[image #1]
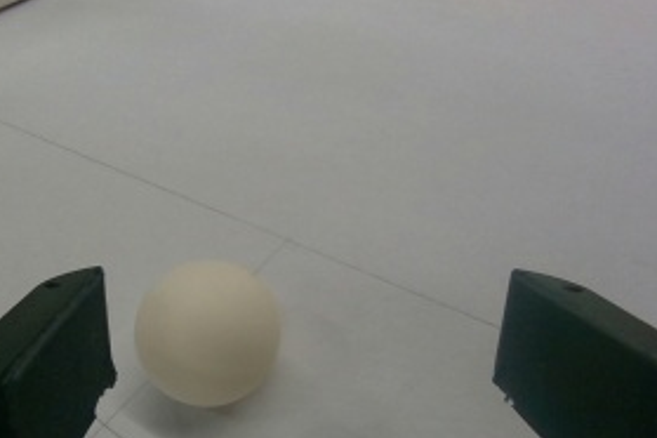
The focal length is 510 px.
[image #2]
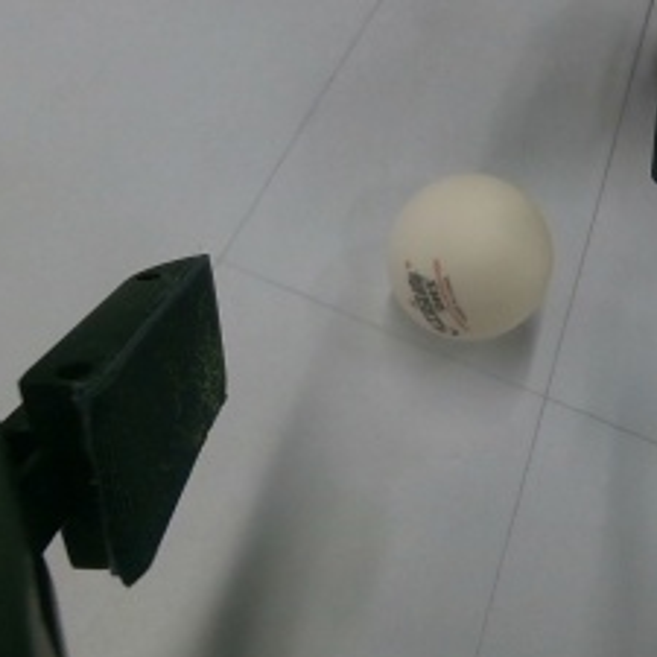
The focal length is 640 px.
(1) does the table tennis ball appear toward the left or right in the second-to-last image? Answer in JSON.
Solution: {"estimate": "left"}
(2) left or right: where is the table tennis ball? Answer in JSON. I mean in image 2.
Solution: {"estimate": "right"}
